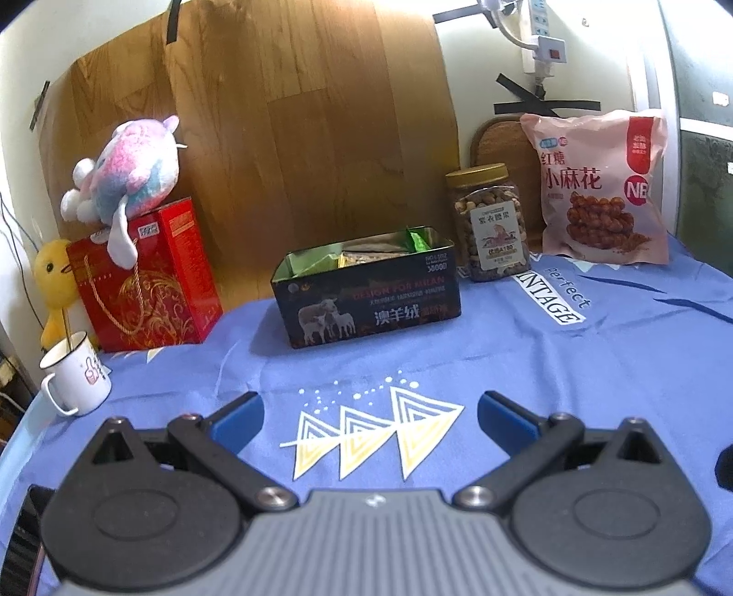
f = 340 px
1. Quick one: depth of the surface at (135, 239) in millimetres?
I'd estimate 371mm.
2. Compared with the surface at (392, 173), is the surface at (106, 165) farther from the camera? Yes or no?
no
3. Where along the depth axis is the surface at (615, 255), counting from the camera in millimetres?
The depth is 418mm.
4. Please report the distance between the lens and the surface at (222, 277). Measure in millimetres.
The depth is 537mm.
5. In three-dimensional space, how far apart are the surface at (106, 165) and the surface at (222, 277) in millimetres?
Estimated: 280mm.
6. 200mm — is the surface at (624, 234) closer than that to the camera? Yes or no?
no
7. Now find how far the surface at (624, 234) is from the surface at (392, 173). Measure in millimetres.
Roughly 367mm in a straight line.
